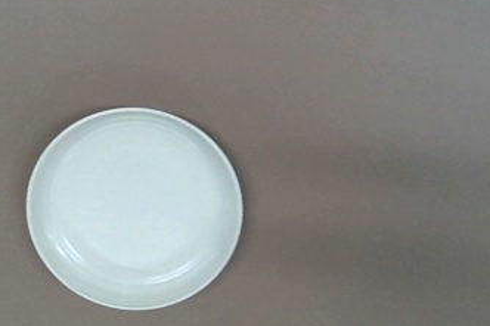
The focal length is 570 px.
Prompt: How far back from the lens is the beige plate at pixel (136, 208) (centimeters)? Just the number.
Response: 54.5

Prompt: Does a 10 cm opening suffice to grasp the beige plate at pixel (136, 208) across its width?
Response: Nope.

